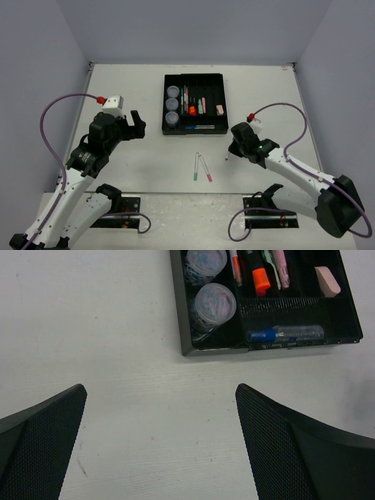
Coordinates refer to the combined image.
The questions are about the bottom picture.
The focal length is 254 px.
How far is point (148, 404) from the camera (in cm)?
36.0
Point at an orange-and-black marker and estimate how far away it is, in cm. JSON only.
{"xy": [260, 276], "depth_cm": 40.4}
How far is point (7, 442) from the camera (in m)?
0.08
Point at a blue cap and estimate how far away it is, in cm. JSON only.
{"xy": [263, 335], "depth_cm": 39.2}
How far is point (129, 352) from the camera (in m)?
0.37
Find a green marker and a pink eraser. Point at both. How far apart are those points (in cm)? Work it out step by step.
Green marker: pixel (267, 255), depth ≈ 44.4 cm
Pink eraser: pixel (327, 280), depth ≈ 43.0 cm
Offset in the image plane ≈ 11.0 cm
Depth offset = 44.4 − 43.0 = 1.4 cm
Straight-line distance = √(offset in the image plane² + depth offset²) = √(11.0² + 1.4²) = 11.1 cm
